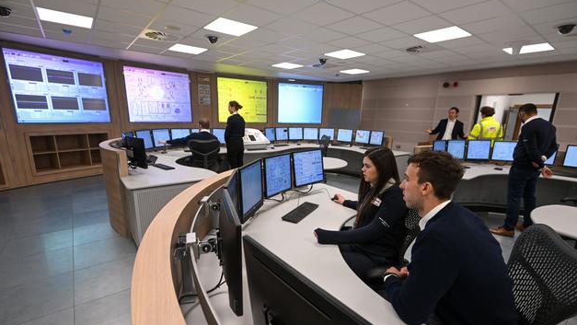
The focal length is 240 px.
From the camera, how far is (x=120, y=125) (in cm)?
564

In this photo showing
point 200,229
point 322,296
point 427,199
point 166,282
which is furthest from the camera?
point 200,229

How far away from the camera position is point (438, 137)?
17.5 ft

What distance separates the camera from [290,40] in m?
3.93

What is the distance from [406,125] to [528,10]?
4973 mm

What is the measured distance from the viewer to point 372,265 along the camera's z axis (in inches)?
54.6

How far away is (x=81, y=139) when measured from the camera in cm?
546

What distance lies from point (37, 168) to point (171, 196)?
455cm

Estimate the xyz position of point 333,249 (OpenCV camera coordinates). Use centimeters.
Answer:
(25, 48, 134)

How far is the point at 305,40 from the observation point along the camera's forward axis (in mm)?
3913

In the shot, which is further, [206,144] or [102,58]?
[102,58]

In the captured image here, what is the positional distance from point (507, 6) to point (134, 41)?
5078 millimetres

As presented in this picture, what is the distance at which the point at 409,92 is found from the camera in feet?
23.8

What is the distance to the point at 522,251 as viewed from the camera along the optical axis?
1080mm

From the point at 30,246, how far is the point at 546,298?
13.3 feet

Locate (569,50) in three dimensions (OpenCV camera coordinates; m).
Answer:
(4.53, -1.81, 3.99)

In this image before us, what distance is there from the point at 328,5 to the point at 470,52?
3283 mm

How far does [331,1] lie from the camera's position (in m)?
2.55

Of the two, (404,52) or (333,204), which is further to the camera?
(404,52)

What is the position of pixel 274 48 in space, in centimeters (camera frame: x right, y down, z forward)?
(-25, -202, 435)

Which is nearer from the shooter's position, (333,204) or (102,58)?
(333,204)

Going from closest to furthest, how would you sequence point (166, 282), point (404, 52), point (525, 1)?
point (166, 282)
point (525, 1)
point (404, 52)

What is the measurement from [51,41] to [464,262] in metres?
6.26
